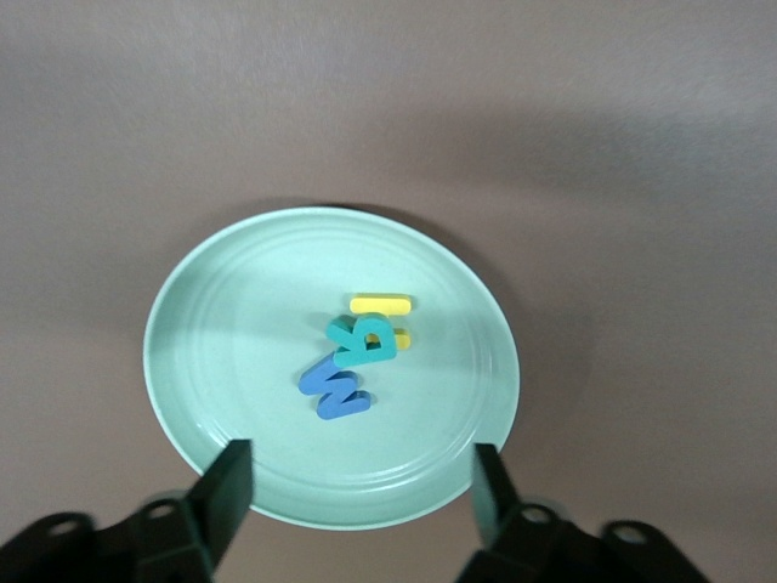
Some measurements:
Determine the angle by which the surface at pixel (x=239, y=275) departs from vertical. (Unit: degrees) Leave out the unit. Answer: 74
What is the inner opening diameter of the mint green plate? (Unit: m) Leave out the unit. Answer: 0.192
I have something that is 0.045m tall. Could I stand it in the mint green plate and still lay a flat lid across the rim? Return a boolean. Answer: false
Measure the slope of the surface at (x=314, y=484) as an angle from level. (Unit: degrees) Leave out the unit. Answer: 22
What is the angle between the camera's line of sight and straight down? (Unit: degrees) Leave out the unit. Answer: 22
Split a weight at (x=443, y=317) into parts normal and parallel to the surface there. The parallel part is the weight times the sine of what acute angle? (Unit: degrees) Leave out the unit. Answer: 12
